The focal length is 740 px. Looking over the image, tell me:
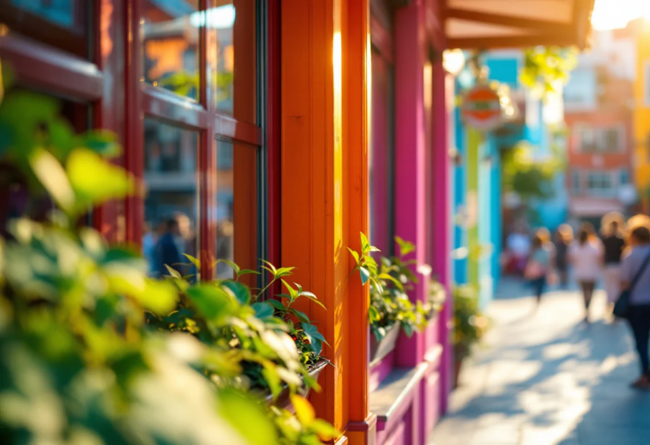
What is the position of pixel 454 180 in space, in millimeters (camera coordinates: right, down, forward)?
(1630, -526, 9367)

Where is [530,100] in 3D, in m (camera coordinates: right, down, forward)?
(6.07, -3.61, 21.97)

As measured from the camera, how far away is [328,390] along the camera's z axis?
282 centimetres

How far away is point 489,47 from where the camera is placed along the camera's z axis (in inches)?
252

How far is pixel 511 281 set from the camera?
21516 mm

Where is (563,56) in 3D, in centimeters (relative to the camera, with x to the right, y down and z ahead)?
(250, -174, 780)

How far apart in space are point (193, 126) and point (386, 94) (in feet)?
9.19

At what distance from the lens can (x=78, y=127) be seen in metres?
1.62

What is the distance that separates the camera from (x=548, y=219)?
41.4 metres

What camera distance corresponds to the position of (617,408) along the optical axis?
21.0 feet

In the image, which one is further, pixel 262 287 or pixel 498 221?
pixel 498 221

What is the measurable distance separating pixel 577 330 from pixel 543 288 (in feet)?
8.83

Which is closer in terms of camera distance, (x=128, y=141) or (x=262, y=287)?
(x=128, y=141)

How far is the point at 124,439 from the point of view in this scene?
2.24 ft

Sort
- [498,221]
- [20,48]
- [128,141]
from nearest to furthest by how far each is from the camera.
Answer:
[20,48]
[128,141]
[498,221]

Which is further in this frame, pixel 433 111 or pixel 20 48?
pixel 433 111

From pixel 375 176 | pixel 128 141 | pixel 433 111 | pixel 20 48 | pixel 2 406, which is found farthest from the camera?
pixel 433 111

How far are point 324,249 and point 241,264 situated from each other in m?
0.32

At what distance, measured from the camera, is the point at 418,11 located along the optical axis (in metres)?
4.79

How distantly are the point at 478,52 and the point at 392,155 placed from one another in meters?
3.07

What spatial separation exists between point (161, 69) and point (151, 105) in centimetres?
2309

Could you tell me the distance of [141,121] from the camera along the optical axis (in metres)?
1.83

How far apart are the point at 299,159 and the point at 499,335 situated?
8735mm
